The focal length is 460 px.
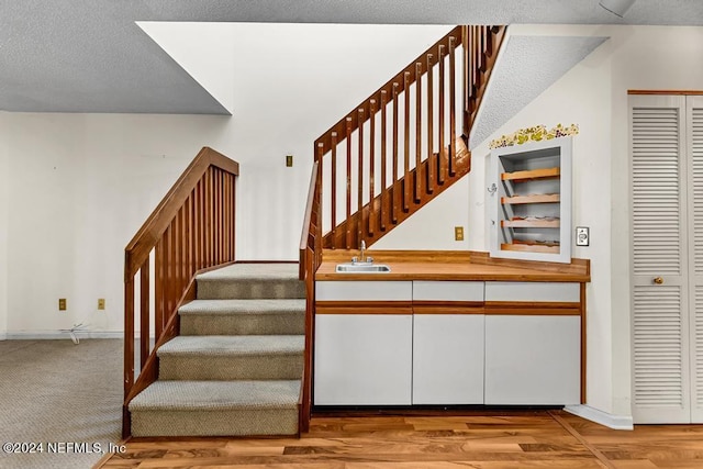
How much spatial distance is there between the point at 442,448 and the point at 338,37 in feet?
12.3

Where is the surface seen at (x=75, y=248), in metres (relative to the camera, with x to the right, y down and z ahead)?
(-2.69, 0.14, 4.49)

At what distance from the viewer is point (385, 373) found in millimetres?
2811

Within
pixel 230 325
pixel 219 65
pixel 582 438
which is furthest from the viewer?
pixel 219 65

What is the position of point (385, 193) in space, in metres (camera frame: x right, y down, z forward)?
(0.28, -0.34, 3.83)

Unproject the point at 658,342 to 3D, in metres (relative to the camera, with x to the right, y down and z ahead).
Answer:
(1.80, 0.63, 2.70)

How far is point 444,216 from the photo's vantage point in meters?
3.85

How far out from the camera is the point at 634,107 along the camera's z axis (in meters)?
2.72

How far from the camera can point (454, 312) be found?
285 centimetres

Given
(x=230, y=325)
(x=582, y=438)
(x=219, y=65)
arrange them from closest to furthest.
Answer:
(x=582, y=438)
(x=230, y=325)
(x=219, y=65)

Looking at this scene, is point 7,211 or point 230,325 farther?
point 7,211

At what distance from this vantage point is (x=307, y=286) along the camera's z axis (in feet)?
8.91

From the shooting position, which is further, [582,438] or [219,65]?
[219,65]

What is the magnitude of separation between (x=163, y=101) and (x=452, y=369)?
326 cm

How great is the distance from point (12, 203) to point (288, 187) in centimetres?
267

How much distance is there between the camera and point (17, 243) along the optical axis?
4.48 metres

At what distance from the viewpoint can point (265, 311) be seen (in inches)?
119

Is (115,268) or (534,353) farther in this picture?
(115,268)

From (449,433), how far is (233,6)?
8.39 feet

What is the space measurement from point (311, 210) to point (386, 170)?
1.34 meters

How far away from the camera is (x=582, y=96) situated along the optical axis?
2.81 metres

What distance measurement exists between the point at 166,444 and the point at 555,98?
3.06m

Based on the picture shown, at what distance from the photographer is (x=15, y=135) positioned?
4457 millimetres
